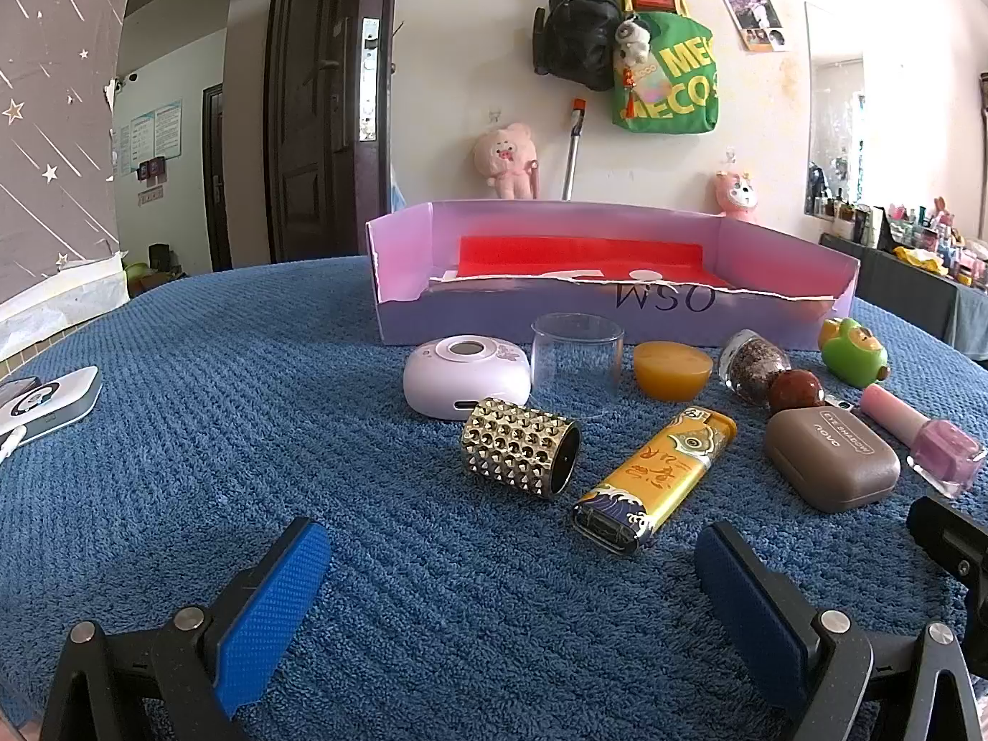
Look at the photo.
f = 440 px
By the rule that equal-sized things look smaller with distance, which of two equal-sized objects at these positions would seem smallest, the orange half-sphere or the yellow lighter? The orange half-sphere
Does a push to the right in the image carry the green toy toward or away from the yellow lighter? Away from
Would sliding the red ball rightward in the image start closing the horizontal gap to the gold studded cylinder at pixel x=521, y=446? No
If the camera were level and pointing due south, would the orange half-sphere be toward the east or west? West
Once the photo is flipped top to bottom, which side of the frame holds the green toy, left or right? Right
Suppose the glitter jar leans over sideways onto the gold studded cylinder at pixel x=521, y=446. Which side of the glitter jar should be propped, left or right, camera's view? Left
